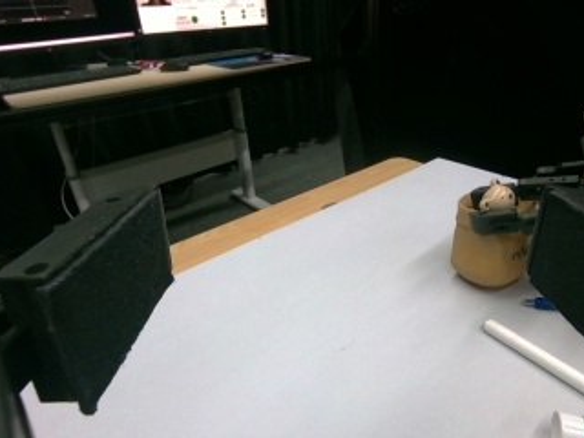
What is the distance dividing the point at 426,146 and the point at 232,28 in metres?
1.046

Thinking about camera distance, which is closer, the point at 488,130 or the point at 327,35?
the point at 488,130

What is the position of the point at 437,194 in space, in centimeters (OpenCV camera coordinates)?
(22.4, -3.8, 59.5)

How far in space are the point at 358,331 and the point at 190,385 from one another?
5.90 inches

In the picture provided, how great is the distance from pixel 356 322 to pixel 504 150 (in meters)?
0.916

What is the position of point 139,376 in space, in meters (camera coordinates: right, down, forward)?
(-0.125, 0.130, 0.334)

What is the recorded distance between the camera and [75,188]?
1599 millimetres

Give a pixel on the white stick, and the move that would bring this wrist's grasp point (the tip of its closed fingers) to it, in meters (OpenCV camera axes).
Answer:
(575,375), offset (0.199, 0.113, 0.175)

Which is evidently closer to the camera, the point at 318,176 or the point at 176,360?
the point at 176,360

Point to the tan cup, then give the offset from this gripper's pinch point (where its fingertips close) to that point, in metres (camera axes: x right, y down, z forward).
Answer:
(490, 247), offset (0.170, 0.020, 0.252)

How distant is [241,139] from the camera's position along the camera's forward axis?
1.962m

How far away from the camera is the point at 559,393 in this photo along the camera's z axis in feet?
0.925

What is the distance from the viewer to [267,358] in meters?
0.340

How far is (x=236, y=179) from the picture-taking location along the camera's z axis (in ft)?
8.024

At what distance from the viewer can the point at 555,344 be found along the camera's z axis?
323 mm

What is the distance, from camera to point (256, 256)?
48.1 cm

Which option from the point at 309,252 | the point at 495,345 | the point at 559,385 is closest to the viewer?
the point at 559,385

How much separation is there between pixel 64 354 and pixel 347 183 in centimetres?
65.3

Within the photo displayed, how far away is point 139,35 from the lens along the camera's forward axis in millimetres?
1569
